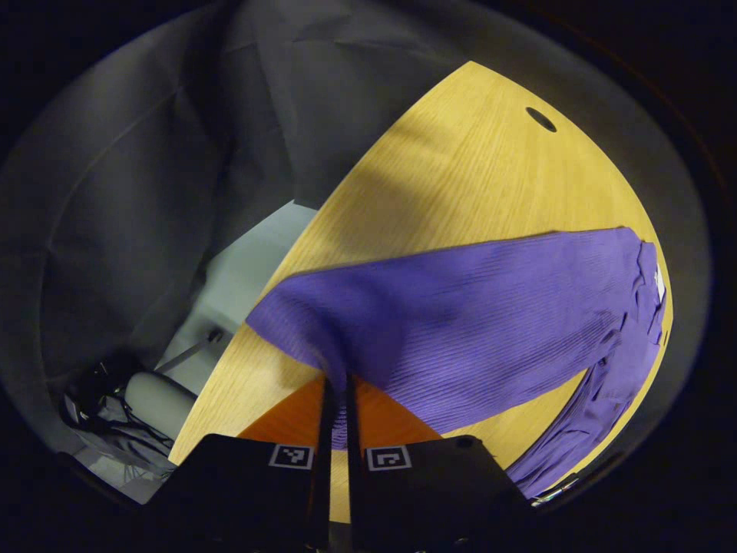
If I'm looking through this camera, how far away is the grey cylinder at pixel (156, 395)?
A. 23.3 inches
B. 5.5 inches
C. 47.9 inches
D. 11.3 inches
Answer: D.
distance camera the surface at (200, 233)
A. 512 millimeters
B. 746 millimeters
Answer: A.
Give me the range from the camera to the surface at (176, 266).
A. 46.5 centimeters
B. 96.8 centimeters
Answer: A.
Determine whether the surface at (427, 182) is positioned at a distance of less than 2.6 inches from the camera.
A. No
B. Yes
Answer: A.
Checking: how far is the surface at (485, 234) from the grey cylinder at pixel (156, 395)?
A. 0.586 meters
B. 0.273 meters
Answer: A.
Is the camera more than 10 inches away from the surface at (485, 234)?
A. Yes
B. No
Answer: B.
